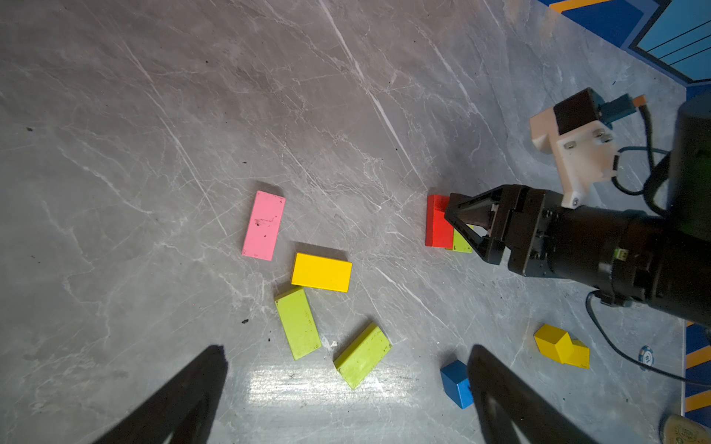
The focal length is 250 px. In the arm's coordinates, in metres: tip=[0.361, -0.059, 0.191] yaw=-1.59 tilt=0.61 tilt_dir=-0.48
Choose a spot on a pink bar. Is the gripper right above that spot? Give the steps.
Pink bar: pixel (263, 230)
Going straight down, the gripper lands at: (294, 285)
Error right in the image ~ -0.031 m
Error up in the image ~ 0.051 m
Image right, in the arm's axes = (cos(yaw), sin(yaw)) = (cos(-1.59), sin(-1.59)) = (-0.019, -1.000)
Image up, in the arm's axes = (-sin(yaw), cos(yaw)) = (1.000, -0.019)
Move = error right * image right + error up * image up = -0.031 * (-0.019, -1.000) + 0.051 * (1.000, -0.019) = (0.052, 0.030) m
New position = tip + move = (0.361, -0.059) + (0.052, 0.030) = (0.413, -0.029) m
Distance to move = sqrt(0.052**2 + 0.030**2) = 0.060 m
Lined up (within 0.02 m)? 0.060 >= 0.02, so no
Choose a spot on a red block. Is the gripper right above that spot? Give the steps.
Red block: pixel (440, 232)
Going straight down, the gripper lands at: (294, 285)
Error right in the image ~ 0.175 m
Error up in the image ~ 0.051 m
Image right, in the arm's axes = (cos(yaw), sin(yaw)) = (cos(-1.59), sin(-1.59)) = (-0.019, -1.000)
Image up, in the arm's axes = (-sin(yaw), cos(yaw)) = (1.000, -0.019)
Move = error right * image right + error up * image up = 0.175 * (-0.019, -1.000) + 0.051 * (1.000, -0.019) = (0.048, -0.176) m
New position = tip + move = (0.361, -0.059) + (0.048, -0.176) = (0.409, -0.235) m
Distance to move = sqrt(0.048**2 + (-0.176)**2) = 0.182 m
Lined up (within 0.02 m)? 0.182 >= 0.02, so no
